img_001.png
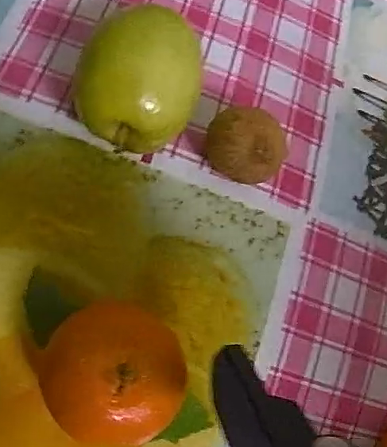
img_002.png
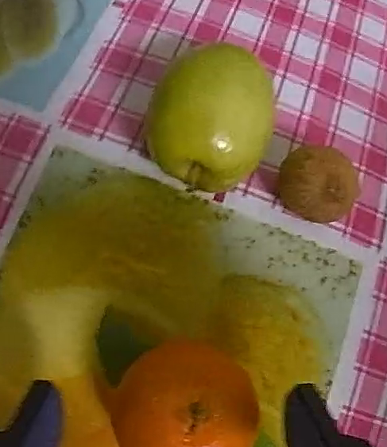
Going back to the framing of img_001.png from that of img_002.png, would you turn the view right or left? right
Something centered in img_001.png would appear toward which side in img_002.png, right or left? right
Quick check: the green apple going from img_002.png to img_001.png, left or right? left
